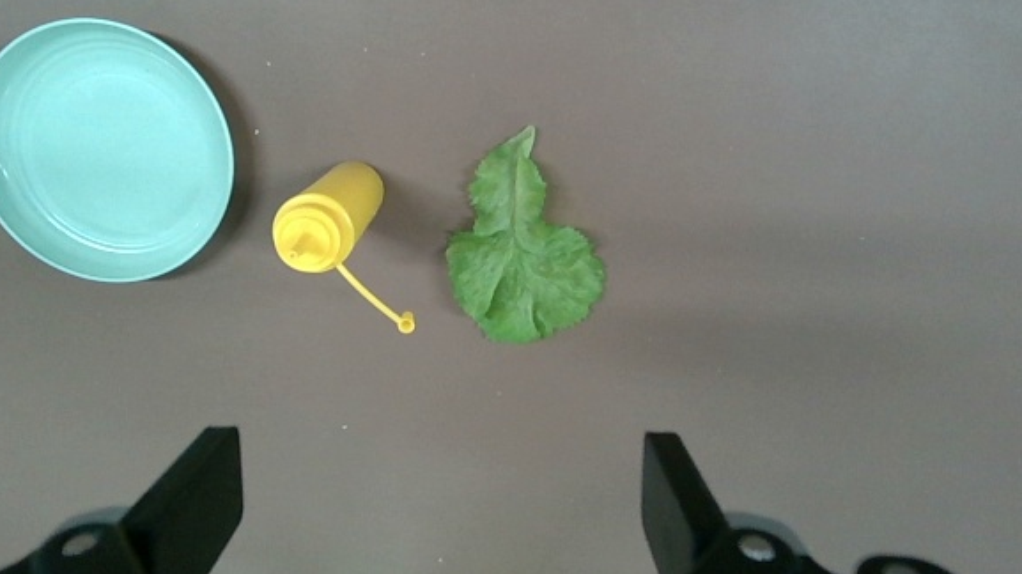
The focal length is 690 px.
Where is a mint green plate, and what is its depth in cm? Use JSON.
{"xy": [101, 146], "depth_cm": 52.6}
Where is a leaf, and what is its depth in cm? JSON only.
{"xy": [526, 275], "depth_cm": 53.6}
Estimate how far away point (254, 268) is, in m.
0.550
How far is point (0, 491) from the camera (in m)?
0.598
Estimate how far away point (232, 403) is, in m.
0.576
